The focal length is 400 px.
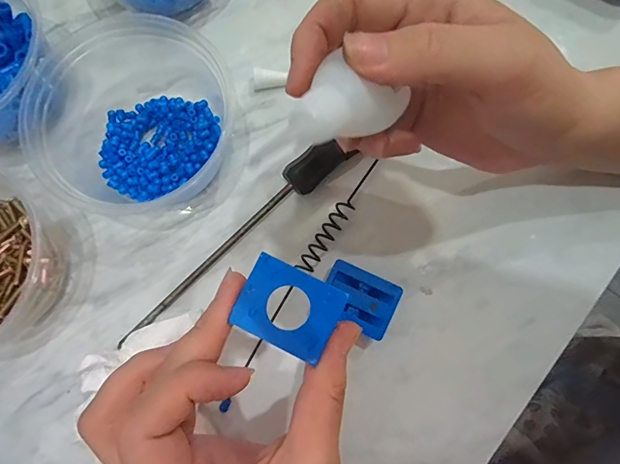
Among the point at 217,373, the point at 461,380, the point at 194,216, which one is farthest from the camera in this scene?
the point at 194,216

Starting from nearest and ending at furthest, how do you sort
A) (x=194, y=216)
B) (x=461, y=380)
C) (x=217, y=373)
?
(x=217, y=373) < (x=461, y=380) < (x=194, y=216)

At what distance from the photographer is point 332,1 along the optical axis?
151mm

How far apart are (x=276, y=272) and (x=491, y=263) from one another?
0.16 metres

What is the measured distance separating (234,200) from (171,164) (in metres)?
0.05

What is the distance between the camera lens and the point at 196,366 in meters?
0.15

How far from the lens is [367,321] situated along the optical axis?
0.24 metres

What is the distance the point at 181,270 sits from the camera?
26.0 centimetres

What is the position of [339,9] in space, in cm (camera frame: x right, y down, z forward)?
(1.1, -8.5, 15.2)

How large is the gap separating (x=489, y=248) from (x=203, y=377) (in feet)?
0.66

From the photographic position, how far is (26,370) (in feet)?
0.82

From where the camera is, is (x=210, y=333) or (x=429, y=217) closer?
(x=210, y=333)

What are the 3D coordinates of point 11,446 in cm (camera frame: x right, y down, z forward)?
(-17.9, 12.8, 23.9)

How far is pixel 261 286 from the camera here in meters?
0.17

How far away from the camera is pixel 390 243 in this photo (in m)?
0.26

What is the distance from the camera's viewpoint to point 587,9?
0.29m

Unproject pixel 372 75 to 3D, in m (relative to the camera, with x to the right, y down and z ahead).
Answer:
(0.022, -0.056, 0.143)

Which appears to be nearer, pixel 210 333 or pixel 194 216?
pixel 210 333

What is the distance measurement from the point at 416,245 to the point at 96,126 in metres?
0.24

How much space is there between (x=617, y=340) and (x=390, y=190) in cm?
32.8

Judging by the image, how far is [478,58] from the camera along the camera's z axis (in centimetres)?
13.6

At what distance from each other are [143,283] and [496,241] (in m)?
0.23

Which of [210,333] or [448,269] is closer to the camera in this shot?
[210,333]
